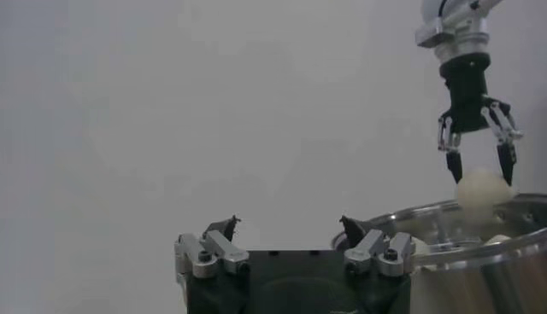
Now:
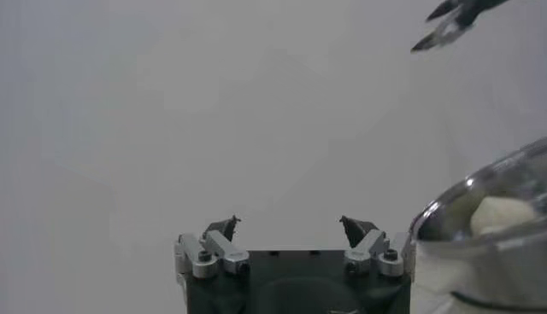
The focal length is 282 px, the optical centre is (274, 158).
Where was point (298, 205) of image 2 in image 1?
[244, 192]
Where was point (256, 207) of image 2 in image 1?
[205, 182]
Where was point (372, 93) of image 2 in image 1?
[342, 114]
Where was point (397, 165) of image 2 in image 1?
[342, 184]
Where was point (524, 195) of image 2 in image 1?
[429, 240]
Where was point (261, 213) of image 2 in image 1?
[208, 189]
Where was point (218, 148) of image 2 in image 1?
[186, 115]
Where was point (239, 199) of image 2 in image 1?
[191, 169]
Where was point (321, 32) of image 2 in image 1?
[318, 43]
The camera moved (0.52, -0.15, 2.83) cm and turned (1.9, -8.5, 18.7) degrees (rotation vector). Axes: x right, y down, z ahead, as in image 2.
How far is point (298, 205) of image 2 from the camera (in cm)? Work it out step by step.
In image 1: (244, 192)
Lens distortion: small
Corrected for the turn = (244, 192) rotated by (-1.9, 8.5, -18.7) degrees = (299, 202)
Parallax in y = 202 - 205 = -3 px, too small to triangulate
Depth by eye ~ 63.3 cm
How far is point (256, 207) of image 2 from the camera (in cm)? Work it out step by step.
In image 1: (205, 182)
Lens distortion: small
Corrected for the turn = (205, 182) rotated by (-1.9, 8.5, -18.7) degrees = (260, 204)
Parallax in x = 260 - 256 = 4 px, too small to triangulate
Depth by eye ~ 63.7 cm
